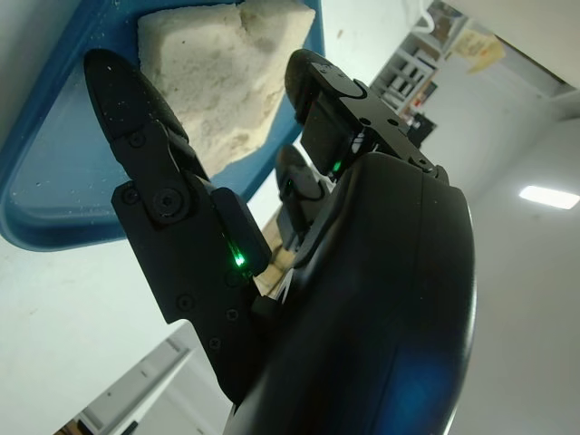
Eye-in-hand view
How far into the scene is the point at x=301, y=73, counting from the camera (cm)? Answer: 10.7 cm
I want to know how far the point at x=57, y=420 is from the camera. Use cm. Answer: 34.2 cm
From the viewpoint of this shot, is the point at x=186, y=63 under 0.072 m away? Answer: no
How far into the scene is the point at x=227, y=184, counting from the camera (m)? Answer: 0.266 m
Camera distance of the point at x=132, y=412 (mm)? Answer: 1144 mm
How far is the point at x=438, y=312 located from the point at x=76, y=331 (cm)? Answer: 27.7 cm
